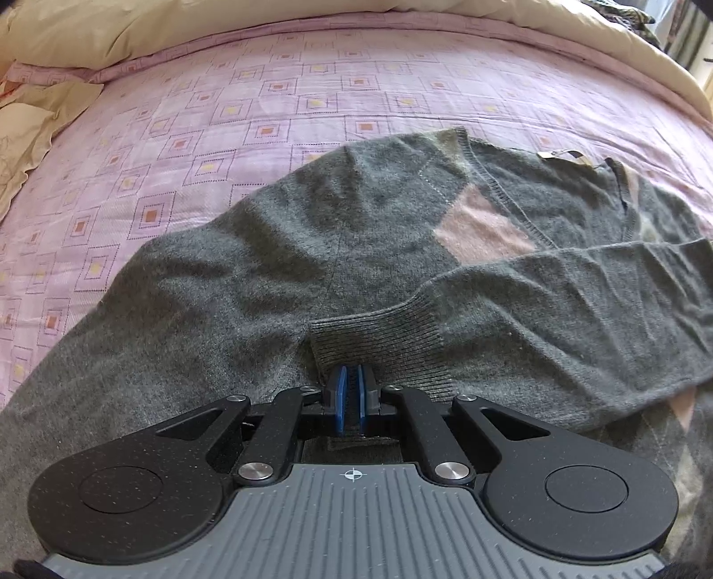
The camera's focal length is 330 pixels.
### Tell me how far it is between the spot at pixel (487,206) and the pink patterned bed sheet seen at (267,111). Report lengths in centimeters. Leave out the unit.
22.0

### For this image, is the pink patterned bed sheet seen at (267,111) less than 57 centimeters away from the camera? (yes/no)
yes

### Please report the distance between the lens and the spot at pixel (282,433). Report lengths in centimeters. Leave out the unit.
7.4

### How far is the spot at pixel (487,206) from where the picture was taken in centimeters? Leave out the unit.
20.3

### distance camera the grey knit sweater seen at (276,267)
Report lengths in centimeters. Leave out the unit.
17.0

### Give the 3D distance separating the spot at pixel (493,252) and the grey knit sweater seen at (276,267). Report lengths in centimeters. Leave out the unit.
12.3

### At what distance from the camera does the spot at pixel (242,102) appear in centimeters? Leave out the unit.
28.6

